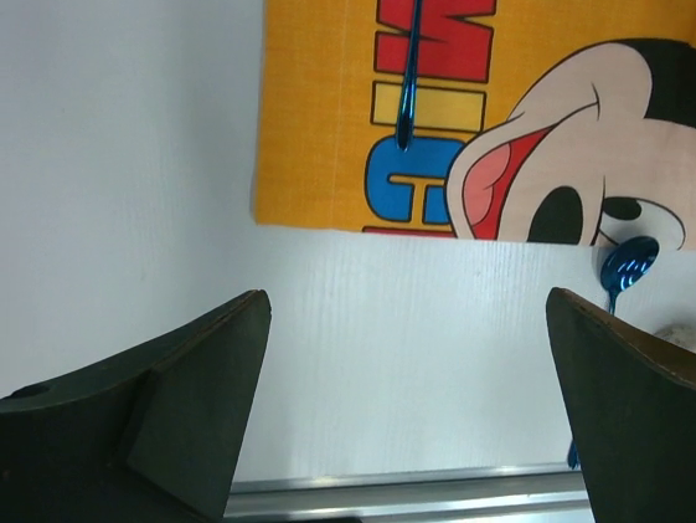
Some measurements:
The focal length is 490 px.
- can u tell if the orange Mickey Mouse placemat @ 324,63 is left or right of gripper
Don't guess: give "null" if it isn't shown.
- Left.
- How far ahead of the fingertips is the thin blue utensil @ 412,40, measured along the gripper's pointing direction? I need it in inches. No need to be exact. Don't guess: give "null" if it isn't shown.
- 8 in.
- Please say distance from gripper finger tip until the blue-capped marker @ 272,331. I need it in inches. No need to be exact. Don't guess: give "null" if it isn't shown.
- null
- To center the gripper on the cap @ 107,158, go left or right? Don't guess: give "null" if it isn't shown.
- null
